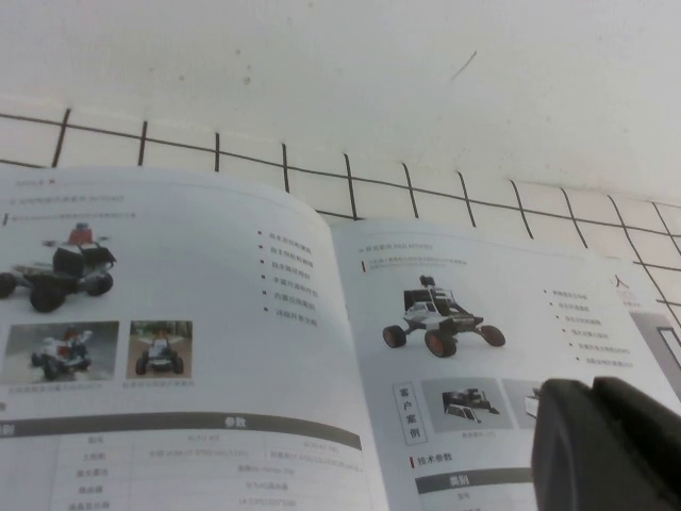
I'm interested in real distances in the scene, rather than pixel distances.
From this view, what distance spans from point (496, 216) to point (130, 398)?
0.334 meters

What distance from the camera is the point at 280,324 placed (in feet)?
1.103

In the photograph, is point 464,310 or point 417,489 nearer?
point 417,489

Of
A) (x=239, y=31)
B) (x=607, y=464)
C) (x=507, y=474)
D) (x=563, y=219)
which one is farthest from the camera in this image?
(x=563, y=219)

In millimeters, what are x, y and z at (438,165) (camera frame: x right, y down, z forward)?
(85, -82, 529)

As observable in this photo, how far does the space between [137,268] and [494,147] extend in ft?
1.028

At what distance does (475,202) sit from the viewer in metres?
0.518

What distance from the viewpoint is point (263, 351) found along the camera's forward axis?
31.9 cm

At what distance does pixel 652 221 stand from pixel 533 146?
14.7 cm

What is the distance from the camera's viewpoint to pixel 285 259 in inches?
14.77

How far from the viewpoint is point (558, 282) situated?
47.0 cm

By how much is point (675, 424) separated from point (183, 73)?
40.5 centimetres

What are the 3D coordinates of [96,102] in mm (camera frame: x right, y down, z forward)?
(-164, -111, 444)

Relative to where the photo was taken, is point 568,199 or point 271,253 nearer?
point 271,253

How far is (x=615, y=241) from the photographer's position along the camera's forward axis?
54.6 centimetres

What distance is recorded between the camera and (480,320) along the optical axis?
40.6 cm

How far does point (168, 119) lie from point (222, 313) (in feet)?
0.642

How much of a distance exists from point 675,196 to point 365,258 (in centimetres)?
34.3

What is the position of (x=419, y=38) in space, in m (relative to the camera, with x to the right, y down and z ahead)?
(0.057, -0.154, 0.442)

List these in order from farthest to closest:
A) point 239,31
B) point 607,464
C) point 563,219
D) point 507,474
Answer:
point 563,219, point 239,31, point 507,474, point 607,464

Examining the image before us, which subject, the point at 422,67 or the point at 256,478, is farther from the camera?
the point at 422,67

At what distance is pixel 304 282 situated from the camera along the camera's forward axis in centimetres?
37.0

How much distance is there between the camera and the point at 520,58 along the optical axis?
1.525 feet
